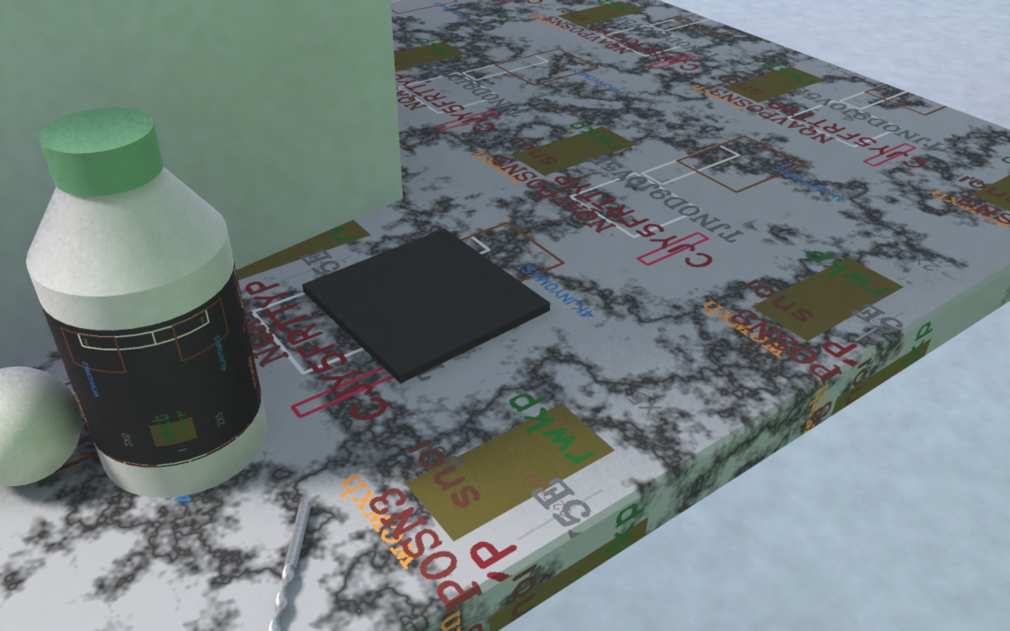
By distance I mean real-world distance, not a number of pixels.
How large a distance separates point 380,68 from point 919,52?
3.30m

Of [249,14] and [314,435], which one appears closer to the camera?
[314,435]

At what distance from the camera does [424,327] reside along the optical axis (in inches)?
14.24

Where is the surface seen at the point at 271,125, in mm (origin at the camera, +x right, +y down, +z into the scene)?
(-103, -84, 380)

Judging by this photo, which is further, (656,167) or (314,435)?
(656,167)

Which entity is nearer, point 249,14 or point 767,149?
point 249,14

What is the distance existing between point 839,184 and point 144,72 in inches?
14.06

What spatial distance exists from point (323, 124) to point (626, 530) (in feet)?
0.75

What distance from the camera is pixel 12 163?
0.31 metres

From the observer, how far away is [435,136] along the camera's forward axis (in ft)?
1.70

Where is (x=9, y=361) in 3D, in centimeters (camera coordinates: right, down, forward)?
(-19.7, 1.8, 34.2)

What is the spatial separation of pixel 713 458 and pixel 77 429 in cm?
22.4

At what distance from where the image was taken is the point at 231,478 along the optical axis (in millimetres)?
299

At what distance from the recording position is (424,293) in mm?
382

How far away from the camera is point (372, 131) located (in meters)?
0.42

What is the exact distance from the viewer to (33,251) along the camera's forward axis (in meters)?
0.25

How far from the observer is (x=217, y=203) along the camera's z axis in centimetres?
37.8

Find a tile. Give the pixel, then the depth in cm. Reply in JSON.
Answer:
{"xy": [424, 303], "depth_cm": 37.6}
